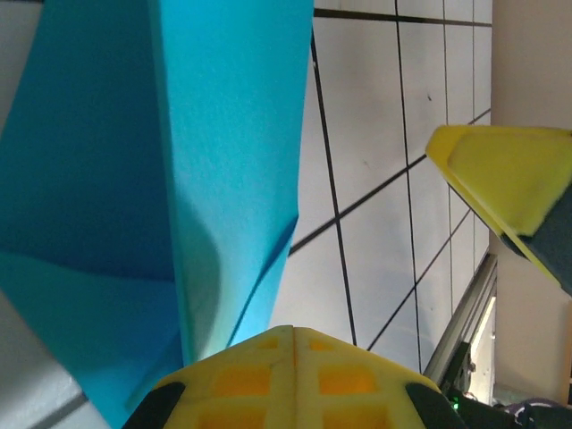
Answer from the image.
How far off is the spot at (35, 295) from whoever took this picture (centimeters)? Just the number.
8.6
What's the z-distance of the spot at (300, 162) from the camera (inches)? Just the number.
6.4
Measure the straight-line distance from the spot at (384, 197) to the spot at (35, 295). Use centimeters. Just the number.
19.9
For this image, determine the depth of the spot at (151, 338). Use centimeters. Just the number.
11.1
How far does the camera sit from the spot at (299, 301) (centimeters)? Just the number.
17.1
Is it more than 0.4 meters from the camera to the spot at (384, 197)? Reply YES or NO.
NO
